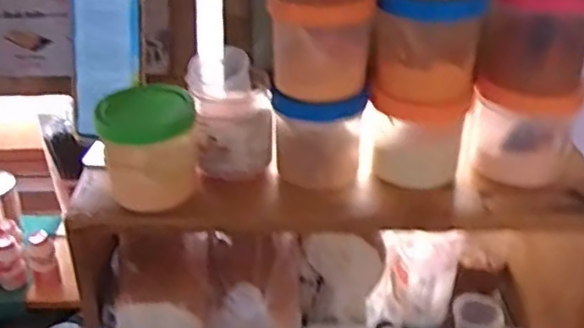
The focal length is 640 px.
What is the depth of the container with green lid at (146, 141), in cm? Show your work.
Edges: (146, 83), (146, 213)
True span ≈ 12.1 cm
Apparent span = 213 - 83 = 130 px
Distance = focal length × true span / apparent span = 640 × 12.1 / 130 = 59.6 cm
